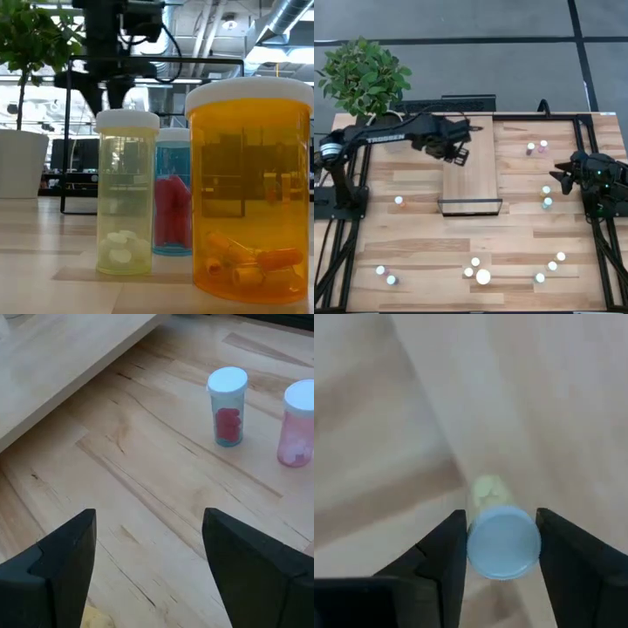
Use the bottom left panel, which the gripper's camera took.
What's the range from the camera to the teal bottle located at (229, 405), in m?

0.202 metres.

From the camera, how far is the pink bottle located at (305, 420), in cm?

17.3 centimetres.

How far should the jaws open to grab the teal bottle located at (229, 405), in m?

0.023 metres.

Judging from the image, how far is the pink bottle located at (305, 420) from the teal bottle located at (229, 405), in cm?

5.0 centimetres.

